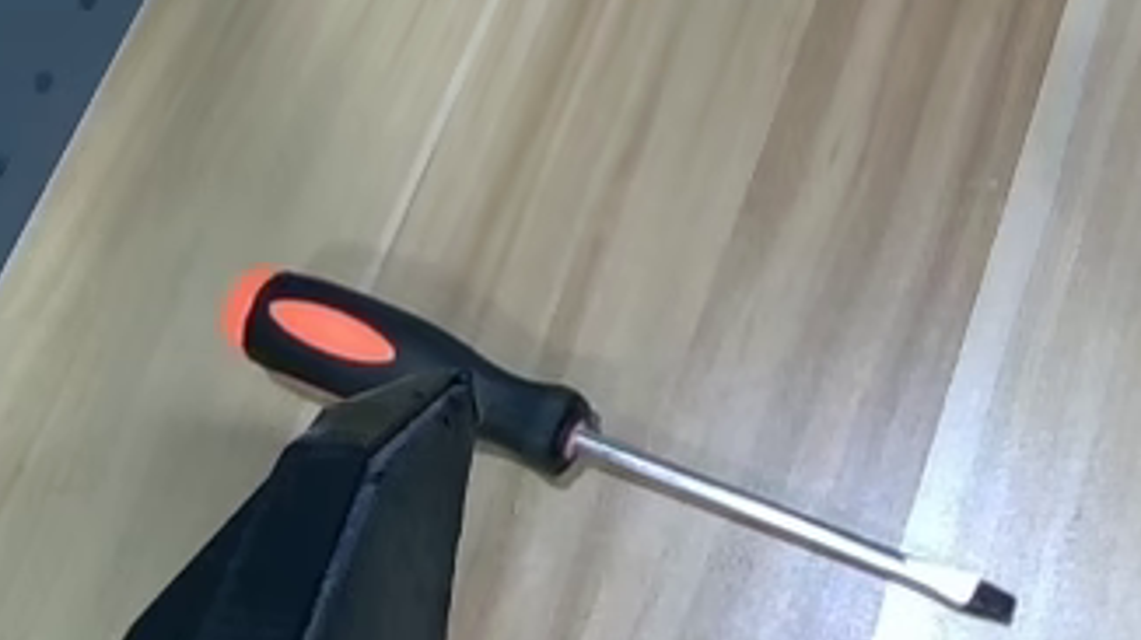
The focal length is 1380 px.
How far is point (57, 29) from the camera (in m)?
0.339
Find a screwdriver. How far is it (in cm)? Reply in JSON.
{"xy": [309, 330], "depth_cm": 29.3}
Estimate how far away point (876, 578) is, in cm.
27.4
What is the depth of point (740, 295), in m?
0.301
